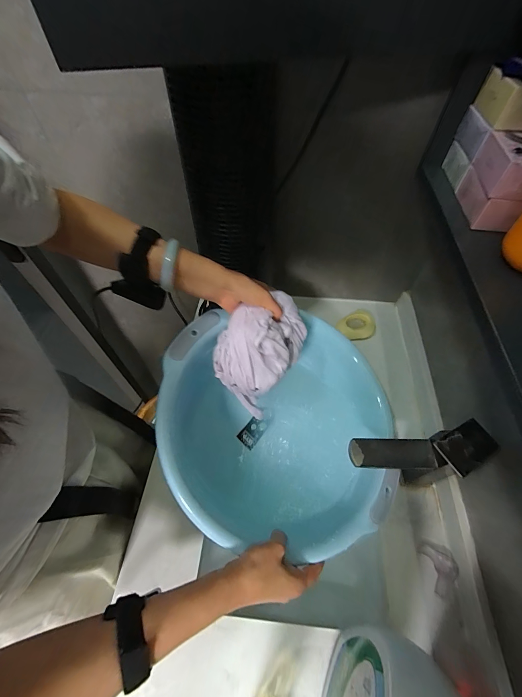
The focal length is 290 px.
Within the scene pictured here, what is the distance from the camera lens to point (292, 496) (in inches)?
18.79

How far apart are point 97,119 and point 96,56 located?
0.285 meters

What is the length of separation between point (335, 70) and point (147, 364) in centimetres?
98.4

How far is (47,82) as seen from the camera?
1.392ft

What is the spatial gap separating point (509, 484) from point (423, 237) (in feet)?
1.477

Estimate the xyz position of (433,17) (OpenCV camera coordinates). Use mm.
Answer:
(178, -340, 301)

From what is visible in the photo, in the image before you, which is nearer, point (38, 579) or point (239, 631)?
point (38, 579)

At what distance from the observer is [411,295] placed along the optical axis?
2.276 ft

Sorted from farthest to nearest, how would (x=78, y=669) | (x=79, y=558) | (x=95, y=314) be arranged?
1. (x=95, y=314)
2. (x=79, y=558)
3. (x=78, y=669)

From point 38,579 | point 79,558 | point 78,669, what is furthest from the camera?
point 79,558

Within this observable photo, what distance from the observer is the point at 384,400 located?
0.522 m

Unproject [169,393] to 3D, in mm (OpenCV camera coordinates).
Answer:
(-130, 63, 413)

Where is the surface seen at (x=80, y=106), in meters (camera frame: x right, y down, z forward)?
(-0.274, -0.366, 0.443)

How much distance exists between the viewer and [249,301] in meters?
0.415

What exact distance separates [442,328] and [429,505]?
1.101ft

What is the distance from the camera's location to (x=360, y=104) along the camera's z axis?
0.404 meters

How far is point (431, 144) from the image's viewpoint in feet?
1.429

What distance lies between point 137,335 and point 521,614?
101.2cm

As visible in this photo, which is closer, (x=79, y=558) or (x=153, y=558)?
(x=79, y=558)

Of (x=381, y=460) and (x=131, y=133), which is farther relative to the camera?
(x=131, y=133)

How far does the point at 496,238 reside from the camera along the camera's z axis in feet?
1.090

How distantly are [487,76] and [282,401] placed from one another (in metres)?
0.524

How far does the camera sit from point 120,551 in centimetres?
43.3
